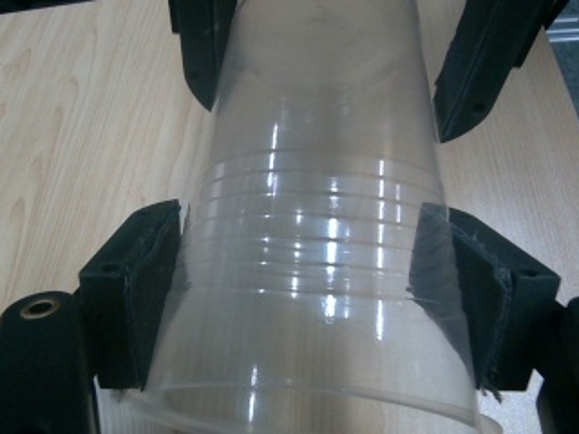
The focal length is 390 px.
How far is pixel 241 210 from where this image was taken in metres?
0.07

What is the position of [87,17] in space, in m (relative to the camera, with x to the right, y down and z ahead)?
(-0.189, -0.188, 0.354)

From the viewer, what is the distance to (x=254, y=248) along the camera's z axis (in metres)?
0.07

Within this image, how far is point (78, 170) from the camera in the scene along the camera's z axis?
0.867 feet

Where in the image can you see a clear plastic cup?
(313, 116)

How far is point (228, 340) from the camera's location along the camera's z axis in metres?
0.06

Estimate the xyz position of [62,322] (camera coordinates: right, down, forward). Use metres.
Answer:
(-0.036, 0.017, 0.060)

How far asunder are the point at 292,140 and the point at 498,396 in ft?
0.51

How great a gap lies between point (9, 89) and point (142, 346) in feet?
1.16

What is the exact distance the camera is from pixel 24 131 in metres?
0.29

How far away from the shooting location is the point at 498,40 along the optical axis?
8.7cm

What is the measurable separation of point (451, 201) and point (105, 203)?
0.684 feet

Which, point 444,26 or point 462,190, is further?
point 444,26

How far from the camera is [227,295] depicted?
6.5 centimetres

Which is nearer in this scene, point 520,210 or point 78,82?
point 520,210

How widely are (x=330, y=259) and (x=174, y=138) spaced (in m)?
0.23

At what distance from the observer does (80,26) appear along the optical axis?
349 mm

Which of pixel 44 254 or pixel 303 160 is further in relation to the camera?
pixel 44 254
